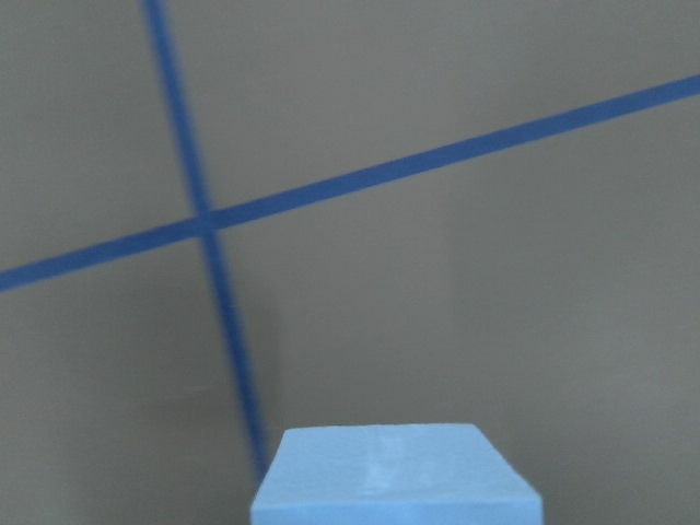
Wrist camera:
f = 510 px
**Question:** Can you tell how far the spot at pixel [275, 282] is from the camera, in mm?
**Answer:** around 263 millimetres

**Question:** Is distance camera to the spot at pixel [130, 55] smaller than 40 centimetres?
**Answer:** yes

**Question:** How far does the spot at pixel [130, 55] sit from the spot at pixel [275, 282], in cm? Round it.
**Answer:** around 14 centimetres

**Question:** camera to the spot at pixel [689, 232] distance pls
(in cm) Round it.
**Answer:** around 27 centimetres

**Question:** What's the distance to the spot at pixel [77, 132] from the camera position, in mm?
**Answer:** around 259 millimetres

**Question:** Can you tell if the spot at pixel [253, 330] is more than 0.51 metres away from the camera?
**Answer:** no

